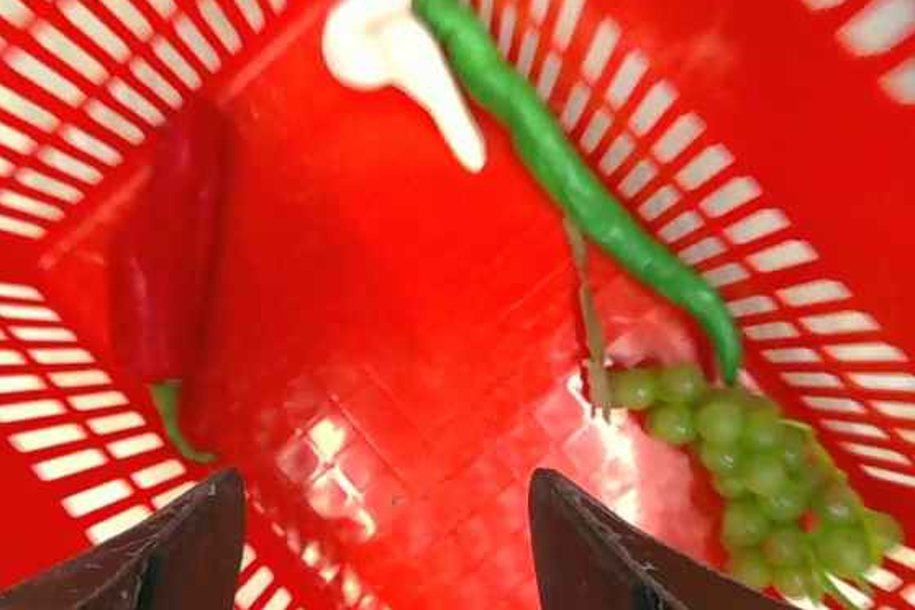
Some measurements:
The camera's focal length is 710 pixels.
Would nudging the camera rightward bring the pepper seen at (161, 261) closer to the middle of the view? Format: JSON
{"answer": "no"}

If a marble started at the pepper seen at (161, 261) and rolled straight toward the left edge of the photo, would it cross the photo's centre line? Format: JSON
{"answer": "no"}

